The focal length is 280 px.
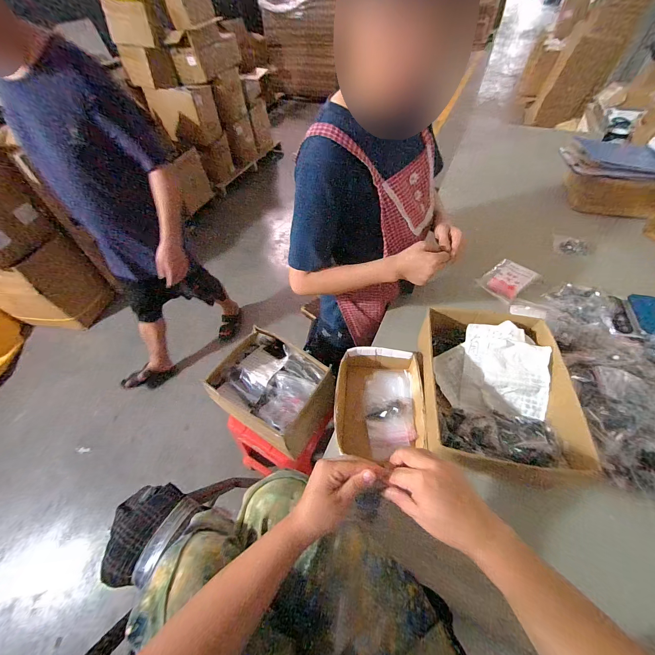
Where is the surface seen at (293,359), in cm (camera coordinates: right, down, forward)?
(-11.1, 10.3, 91.6)

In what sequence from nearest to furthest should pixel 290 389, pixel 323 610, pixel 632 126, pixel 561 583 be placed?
pixel 561 583 → pixel 323 610 → pixel 290 389 → pixel 632 126

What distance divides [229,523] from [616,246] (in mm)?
1511

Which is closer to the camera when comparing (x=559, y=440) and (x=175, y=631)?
(x=175, y=631)

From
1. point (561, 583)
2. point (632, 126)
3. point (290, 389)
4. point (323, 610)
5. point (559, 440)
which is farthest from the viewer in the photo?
point (632, 126)

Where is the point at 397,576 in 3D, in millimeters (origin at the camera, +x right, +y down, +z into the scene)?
(103, 369, 418)

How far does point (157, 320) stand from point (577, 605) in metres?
1.796

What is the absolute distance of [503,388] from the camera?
60.7 cm

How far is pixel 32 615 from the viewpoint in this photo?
1.103 meters

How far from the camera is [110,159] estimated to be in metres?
0.979

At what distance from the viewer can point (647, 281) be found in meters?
1.033

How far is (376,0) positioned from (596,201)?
1095 mm

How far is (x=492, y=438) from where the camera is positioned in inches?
21.11

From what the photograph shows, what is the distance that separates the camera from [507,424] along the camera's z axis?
0.563m

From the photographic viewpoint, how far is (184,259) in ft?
3.635

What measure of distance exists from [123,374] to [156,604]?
1.790 m

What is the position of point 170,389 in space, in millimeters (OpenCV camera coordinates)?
(-967, 384, 1734)

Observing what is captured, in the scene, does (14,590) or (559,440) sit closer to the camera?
(559,440)

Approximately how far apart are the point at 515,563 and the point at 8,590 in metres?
2.033

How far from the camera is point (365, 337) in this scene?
2.795ft

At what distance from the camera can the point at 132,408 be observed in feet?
5.470

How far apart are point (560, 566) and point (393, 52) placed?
0.931 metres

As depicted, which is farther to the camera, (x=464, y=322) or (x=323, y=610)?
(x=464, y=322)
